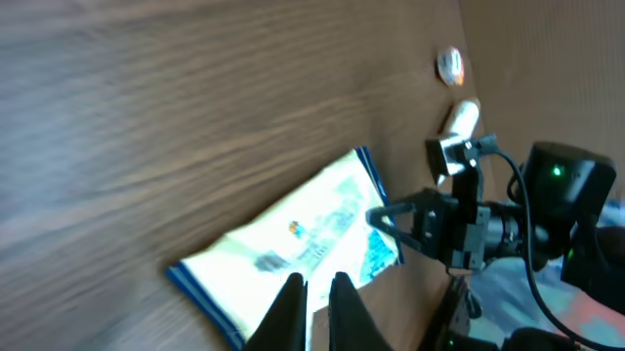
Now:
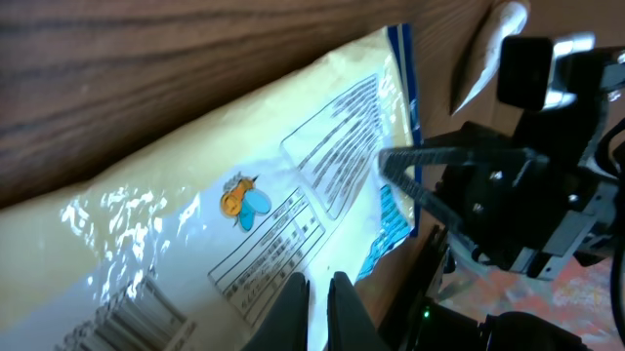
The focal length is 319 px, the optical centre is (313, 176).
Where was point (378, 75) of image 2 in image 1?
[354, 174]
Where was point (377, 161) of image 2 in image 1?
[364, 216]
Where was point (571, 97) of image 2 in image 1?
[461, 165]
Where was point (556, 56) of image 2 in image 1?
[443, 147]
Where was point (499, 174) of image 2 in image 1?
[432, 212]
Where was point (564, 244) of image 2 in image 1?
[474, 244]
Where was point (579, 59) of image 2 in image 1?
[456, 147]
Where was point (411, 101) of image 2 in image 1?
[378, 184]
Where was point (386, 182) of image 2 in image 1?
[373, 228]
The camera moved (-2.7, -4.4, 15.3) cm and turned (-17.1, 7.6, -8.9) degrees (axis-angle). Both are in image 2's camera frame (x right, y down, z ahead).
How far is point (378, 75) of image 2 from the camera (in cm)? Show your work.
Same point in image 1: (354, 174)
Lens distortion: small
Without the rotation = (354, 174) rotated by (17.1, -7.6, 8.9) degrees = (320, 80)
Shift in x = 320 - 378 = -58 px
Pixels from centre = 320 - 313 = 7 px
Depth = (focal length * move right - pixels from centre * move ahead) / shift = (319 * (-2.7) - 7 * 15.3) / (-58) = (-861.3 - 107.1) / (-58) = -968.4 / (-58) = 16.7 cm
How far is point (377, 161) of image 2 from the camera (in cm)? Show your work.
Same point in image 1: (364, 216)
Lens distortion: small
Without the rotation = (364, 216) rotated by (17.1, -7.6, 8.9) degrees = (322, 124)
Shift in x = 322 - 377 = -55 px
Pixels from centre = 322 - 313 = 9 px
Depth = (focal length * move right - pixels from centre * move ahead) / shift = (319 * (-2.7) - 9 * 15.3) / (-55) = (-861.3 - 137.7) / (-55) = -999 / (-55) = 18.2 cm
